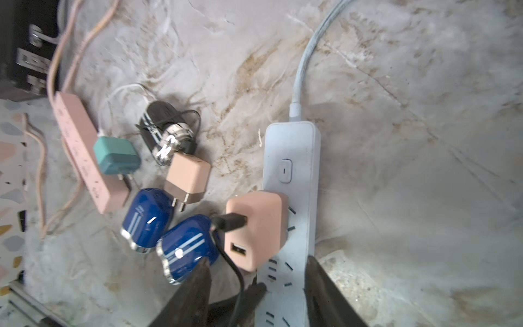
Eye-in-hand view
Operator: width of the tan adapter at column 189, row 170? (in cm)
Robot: In reality, the tan adapter at column 189, row 170 is 4.5 cm wide.
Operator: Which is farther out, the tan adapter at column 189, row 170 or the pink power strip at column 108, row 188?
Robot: From the camera's viewpoint, the farther of the tan adapter at column 189, row 170 and the pink power strip at column 108, row 188 is the pink power strip.
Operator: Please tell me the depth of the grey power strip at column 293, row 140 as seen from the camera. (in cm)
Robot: Measured from the camera, the grey power strip at column 293, row 140 is 14.6 cm away.
